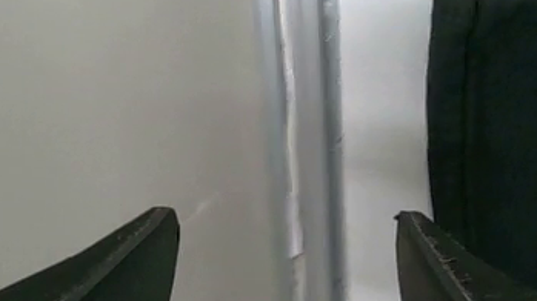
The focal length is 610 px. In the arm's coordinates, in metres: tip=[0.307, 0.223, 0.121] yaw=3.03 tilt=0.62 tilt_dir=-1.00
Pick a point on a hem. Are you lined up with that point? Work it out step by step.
Hem: at (450, 103)
Spot straight below the gripper: (408, 96)
Gap right in the picture: about 0.018 m
Gap up in the picture: about 0.001 m
Picture right, in the arm's axes = (cos(yaw), sin(yaw)) = (cos(3.03), sin(3.03)) = (-0.994, 0.111)
Picture up, in the arm's axes = (-sin(yaw), cos(yaw)) = (-0.111, -0.994)
Move = gap right * picture right + gap up * picture up = 0.018 * (-0.994, 0.111) + 0.001 * (-0.111, -0.994) = (-0.018, 0.001) m
New position = tip + move = (0.307, 0.223) + (-0.018, 0.001) = (0.289, 0.224) m
Distance to move = sqrt((-0.018)^2 + 0.001^2) = 0.018 m
Lined up (within 0.02 m)? 0.018 < 0.02, so yes
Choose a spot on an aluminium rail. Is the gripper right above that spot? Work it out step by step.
Aluminium rail: at (302, 88)
Spot straight below the gripper: (408, 96)
Gap right in the picture: about -0.057 m
Gap up in the picture: about -0.010 m
Picture right, in the arm's axes = (cos(yaw), sin(yaw)) = (cos(3.03), sin(3.03)) = (-0.994, 0.111)
Picture up, in the arm's axes = (-sin(yaw), cos(yaw)) = (-0.111, -0.994)
Move = gap right * picture right + gap up * picture up = -0.057 * (-0.994, 0.111) + (-0.010) * (-0.111, -0.994) = (0.058, 0.004) m
New position = tip + move = (0.307, 0.223) + (0.058, 0.004) = (0.365, 0.227) m
Distance to move = sqrt(0.058^2 + 0.004^2) = 0.058 m
Lined up (within 0.02 m)? 0.058 >= 0.02, so no
